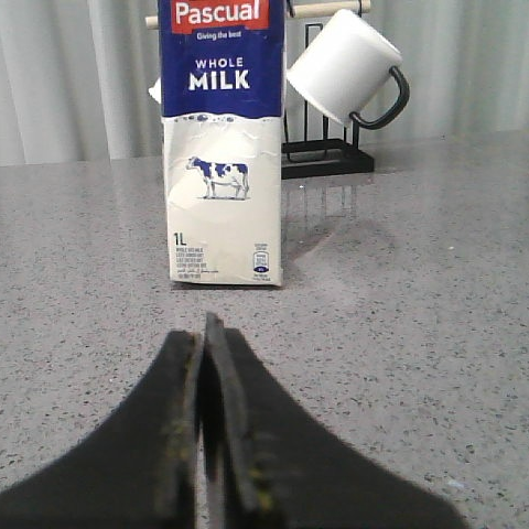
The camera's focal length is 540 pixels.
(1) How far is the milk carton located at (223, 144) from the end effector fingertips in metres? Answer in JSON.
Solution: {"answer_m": 0.227}
